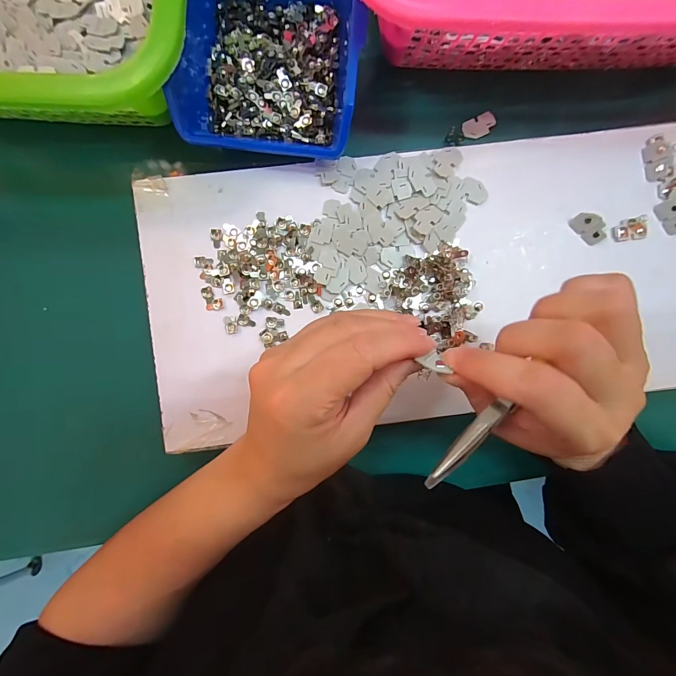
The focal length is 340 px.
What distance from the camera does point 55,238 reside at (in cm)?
35.1

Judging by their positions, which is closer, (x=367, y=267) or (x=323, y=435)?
(x=323, y=435)

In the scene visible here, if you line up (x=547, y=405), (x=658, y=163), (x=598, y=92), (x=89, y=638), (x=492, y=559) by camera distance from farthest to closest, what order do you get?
(x=598, y=92) > (x=658, y=163) > (x=89, y=638) > (x=492, y=559) > (x=547, y=405)

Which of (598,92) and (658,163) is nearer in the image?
(658,163)

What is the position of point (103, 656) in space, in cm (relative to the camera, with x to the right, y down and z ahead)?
(-14.1, 19.1, 20.4)

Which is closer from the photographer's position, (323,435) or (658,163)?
(323,435)

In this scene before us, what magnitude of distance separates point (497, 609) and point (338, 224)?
0.245m

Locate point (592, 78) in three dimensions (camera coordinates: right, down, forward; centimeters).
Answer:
(21.5, -21.9, 28.6)

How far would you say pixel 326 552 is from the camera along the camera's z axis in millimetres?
200

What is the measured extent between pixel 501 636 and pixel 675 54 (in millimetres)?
401

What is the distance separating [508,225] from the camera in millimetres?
264

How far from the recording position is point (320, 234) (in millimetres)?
256

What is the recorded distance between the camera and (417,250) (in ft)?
0.862

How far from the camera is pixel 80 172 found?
1.141ft

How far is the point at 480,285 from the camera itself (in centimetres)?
26.3

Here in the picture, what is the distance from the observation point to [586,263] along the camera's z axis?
0.873 feet

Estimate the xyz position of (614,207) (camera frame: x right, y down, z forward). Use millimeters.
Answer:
(218, -103, 268)

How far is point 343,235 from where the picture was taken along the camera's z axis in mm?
257

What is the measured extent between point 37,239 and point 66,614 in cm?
32.6

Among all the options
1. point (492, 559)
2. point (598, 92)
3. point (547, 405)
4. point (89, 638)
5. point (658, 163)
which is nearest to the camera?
point (547, 405)

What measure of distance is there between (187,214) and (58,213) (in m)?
0.195

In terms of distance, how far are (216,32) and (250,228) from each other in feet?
0.495

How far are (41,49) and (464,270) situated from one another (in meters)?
0.342
